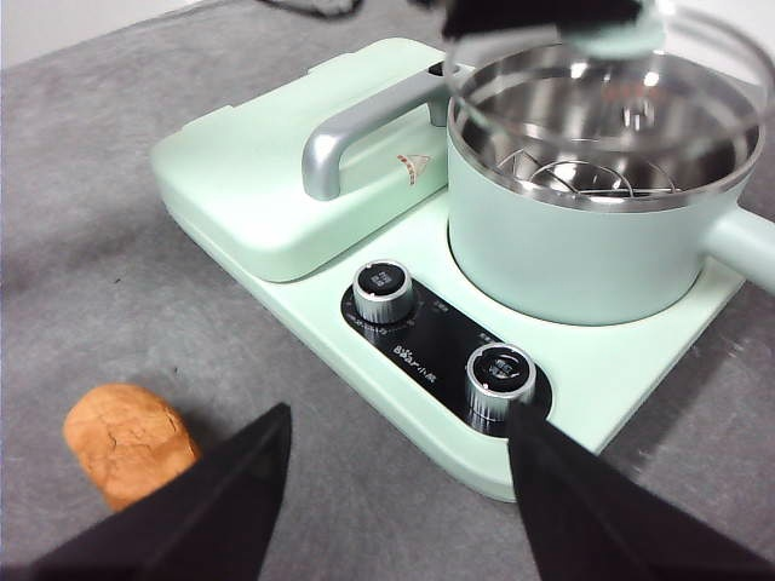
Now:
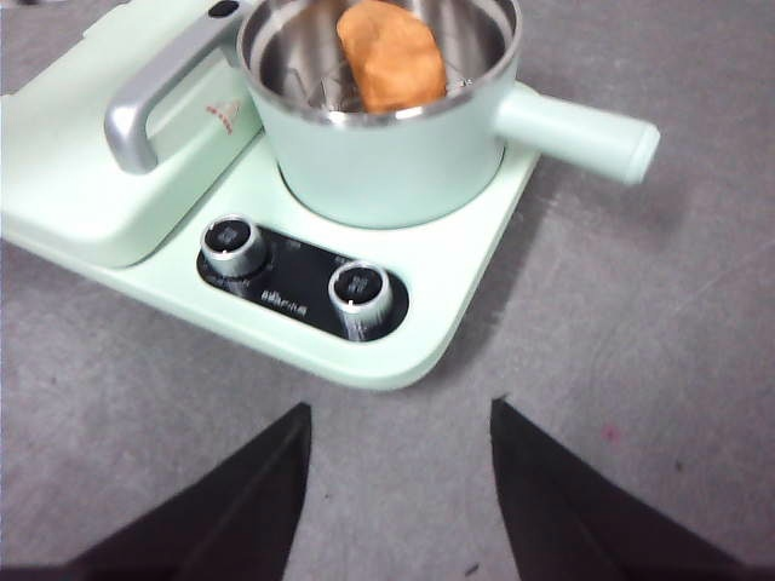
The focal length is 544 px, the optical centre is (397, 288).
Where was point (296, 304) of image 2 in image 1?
[426, 370]
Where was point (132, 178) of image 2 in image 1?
[312, 201]
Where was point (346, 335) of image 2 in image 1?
[470, 421]
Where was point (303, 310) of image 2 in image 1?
[431, 378]
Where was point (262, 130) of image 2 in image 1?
[445, 187]
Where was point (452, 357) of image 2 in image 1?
hidden
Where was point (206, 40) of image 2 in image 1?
[419, 93]
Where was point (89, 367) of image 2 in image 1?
[210, 367]
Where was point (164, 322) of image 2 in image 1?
[290, 346]
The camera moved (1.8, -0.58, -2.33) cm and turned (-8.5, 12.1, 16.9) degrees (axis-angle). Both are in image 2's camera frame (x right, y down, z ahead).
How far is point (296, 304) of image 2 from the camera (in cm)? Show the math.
In image 1: (426, 370)
Lens distortion: small
Corrected for the turn = (426, 370) rotated by (8.5, -12.1, -16.9) degrees = (323, 295)
Shift in x = 323 − 296 = 27 px
Pixels from centre = 323 − 397 = -74 px
Depth = (focal length × move right − pixels from centre × move ahead) / shift = (544 × 1.8 − (-74) × (-2.33)) / 27 = (979.2 − 172.42) / 27 = 806.78 / 27 = 29.9 cm
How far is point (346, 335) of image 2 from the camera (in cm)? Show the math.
In image 1: (470, 421)
Lens distortion: small
Corrected for the turn = (470, 421) rotated by (8.5, -12.1, -16.9) degrees = (378, 328)
Shift in x = 378 − 346 = 32 px
Pixels from centre = 378 − 397 = -19 px
Depth = (focal length × move right − pixels from centre × move ahead) / shift = (544 × 1.8 − (-19) × (-2.33)) / 32 = (979.2 − 44.27) / 32 = 934.93 / 32 = 29.2 cm
